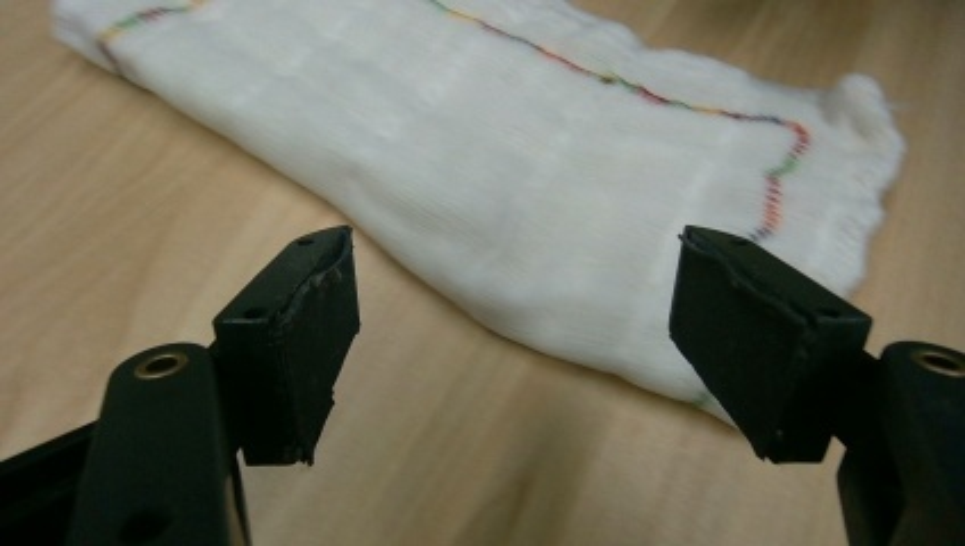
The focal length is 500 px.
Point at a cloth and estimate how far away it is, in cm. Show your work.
Location: (520, 144)
Endpoints: (126, 78), (863, 263)
Apparent span = sqrt((863 - 126)^2 + (263 - 78)^2) = 760 px
Actual span: about 26.6 cm
Depth = focal length * actual span / apparent span = 500 * 26.6 / 760 = 17.5 cm
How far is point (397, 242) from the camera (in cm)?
15.3
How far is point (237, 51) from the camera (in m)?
0.184
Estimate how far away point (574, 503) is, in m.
0.123
